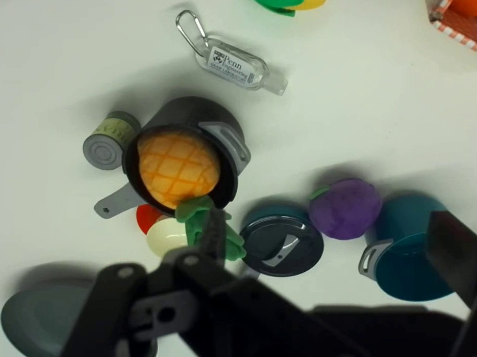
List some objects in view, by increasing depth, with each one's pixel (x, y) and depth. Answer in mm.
orange toy fruit: [175, 167]; 352 mm
hand sanitizer bottle: [240, 67]; 379 mm
small tin can: [104, 148]; 388 mm
purple toy vegetable: [345, 209]; 420 mm
dark pot lid: [276, 245]; 481 mm
teal toy pot: [395, 257]; 502 mm

